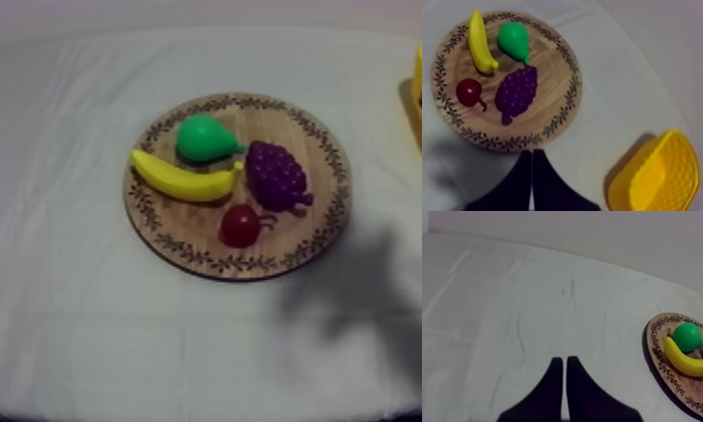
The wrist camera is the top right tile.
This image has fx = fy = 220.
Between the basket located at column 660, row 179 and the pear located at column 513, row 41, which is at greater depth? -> The basket
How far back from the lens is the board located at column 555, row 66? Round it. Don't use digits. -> Forty-seven centimetres
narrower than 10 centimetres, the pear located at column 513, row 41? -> Yes
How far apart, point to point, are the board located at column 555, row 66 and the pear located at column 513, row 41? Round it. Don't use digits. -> Eleven centimetres
